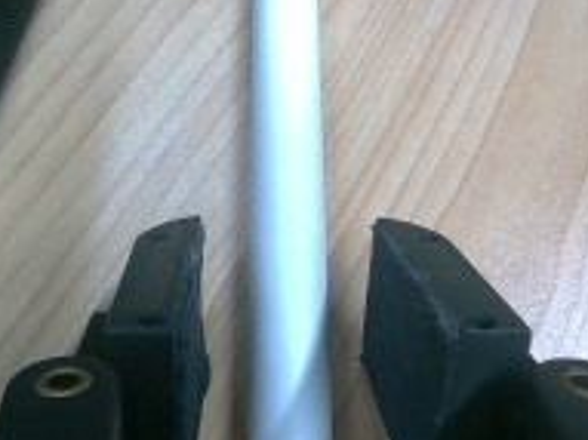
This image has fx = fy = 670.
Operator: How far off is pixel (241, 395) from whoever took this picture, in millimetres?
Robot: 106
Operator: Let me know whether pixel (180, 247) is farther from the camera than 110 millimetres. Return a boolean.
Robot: False
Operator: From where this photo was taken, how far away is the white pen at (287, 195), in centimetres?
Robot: 11
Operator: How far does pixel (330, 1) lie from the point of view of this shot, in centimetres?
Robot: 15
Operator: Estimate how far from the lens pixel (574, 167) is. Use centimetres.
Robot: 13
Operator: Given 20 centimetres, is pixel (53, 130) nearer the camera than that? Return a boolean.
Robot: True
